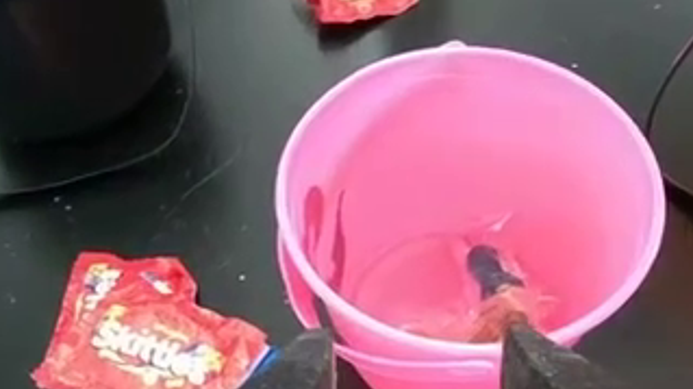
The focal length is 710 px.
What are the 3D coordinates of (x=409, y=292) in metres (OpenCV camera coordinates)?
(0.033, 0.052, 0.367)

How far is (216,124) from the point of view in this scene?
1.501 ft

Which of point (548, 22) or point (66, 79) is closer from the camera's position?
point (66, 79)

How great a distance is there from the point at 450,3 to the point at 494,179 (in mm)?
208

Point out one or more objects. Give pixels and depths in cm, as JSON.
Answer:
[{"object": "pink bowl", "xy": [468, 218], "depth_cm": 36.9}]

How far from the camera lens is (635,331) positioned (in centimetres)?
34.8

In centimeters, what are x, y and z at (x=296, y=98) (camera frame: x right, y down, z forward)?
(-3.2, -6.2, 46.6)

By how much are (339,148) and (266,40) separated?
213 mm

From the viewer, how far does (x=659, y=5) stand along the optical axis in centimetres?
49.6

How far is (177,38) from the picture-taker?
512mm

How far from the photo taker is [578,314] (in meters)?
0.313

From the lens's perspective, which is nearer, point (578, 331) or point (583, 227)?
point (578, 331)

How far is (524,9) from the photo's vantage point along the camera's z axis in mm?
503

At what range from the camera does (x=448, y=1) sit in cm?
51.4

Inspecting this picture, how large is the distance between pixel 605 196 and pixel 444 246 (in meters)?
0.104

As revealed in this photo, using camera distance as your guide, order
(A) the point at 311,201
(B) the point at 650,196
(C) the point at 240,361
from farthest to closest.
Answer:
1. (C) the point at 240,361
2. (A) the point at 311,201
3. (B) the point at 650,196

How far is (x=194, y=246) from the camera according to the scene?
400 mm

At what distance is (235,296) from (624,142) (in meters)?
0.211
